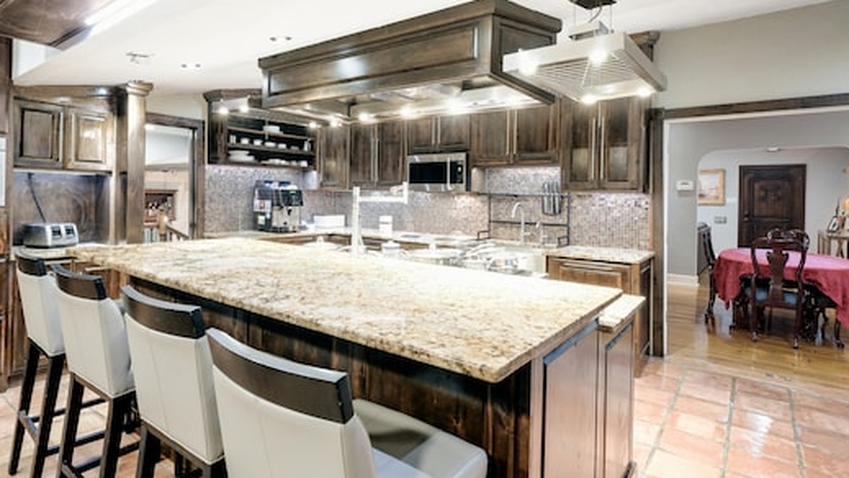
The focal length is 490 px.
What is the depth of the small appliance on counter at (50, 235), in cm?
365.8
